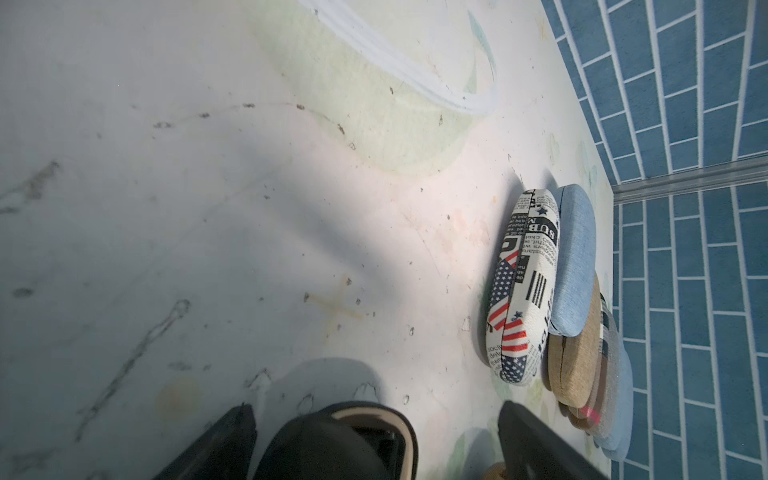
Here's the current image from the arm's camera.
Does the newspaper-print case at column 521, row 287 sit on the left-hand side of the gripper in this picture? Write 1 for yes and 0 for no.

0

What's the camera's distance to the newspaper-print case at column 521, row 287 in centimeters?

approximately 19.4cm

